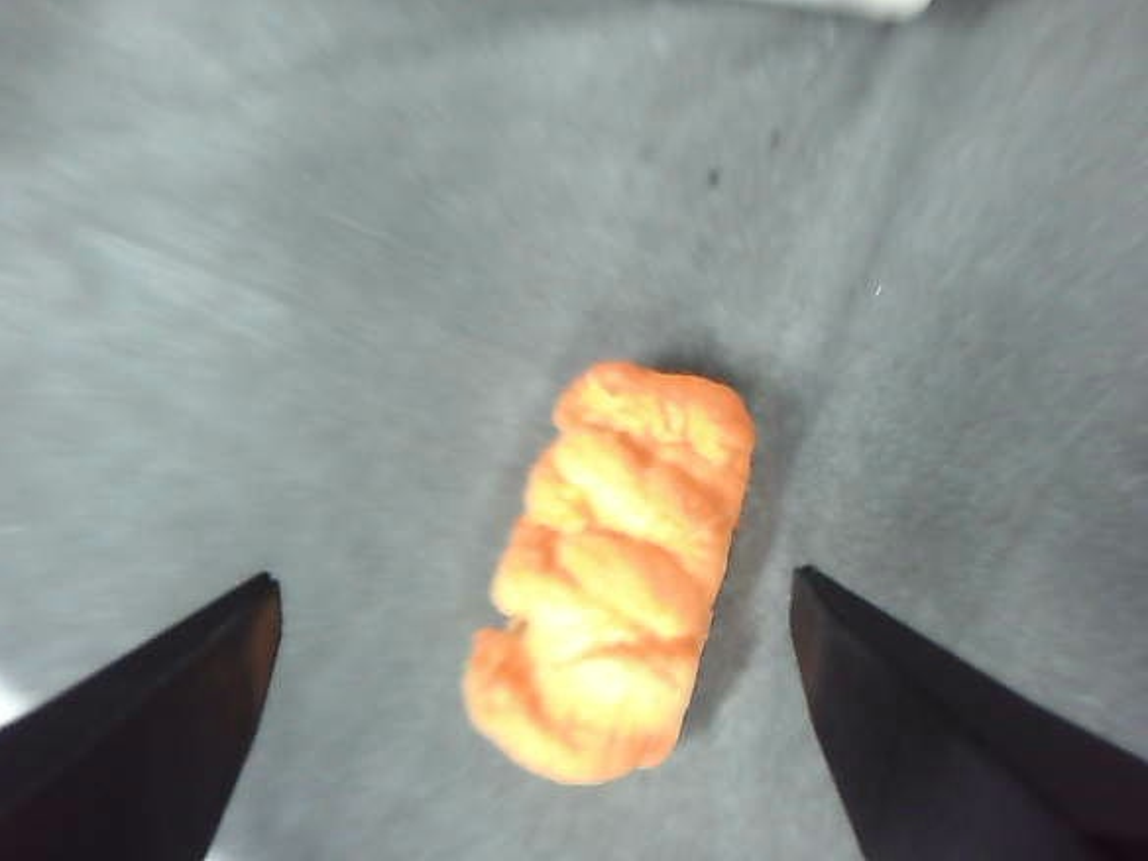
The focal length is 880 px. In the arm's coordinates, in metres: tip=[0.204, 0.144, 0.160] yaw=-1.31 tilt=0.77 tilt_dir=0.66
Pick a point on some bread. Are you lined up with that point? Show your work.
Bread: pixel (614, 567)
Going straight down, the gripper lands at: (688, 640)
Offset right in the image: about -0.015 m
Offset up in the image: about 0.016 m
Image right, in the arm's axes = (cos(yaw), sin(yaw)) = (cos(-1.31), sin(-1.31)) = (0.258, -0.966)
Image up, in the arm's axes = (-sin(yaw), cos(yaw)) = (0.966, 0.258)
Move = offset right * image right + offset up * image up = -0.015 * (0.258, -0.966) + 0.016 * (0.966, 0.258) = (0.012, 0.019) m
Goal = tip + move = (0.204, 0.144) + (0.012, 0.019) = (0.216, 0.163) m
Length of the move = sqrt(0.012^2 + 0.019^2) = 0.022 m
Lined up (within 0.02 m)? 0.022 >= 0.02, so no
